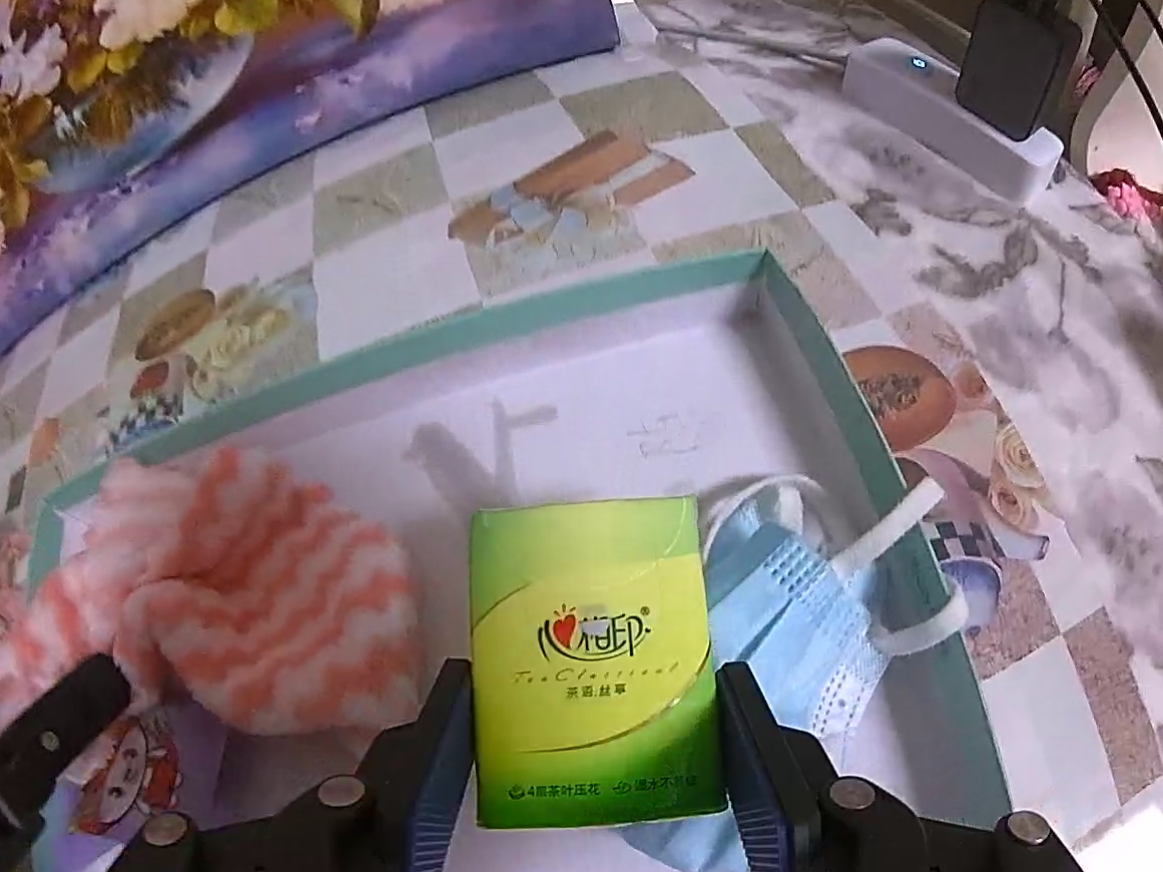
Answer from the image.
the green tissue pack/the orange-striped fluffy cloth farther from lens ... The orange-striped fluffy cloth
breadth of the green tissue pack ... 44 mm
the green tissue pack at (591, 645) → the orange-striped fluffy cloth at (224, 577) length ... 115 mm
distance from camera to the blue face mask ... 133 mm
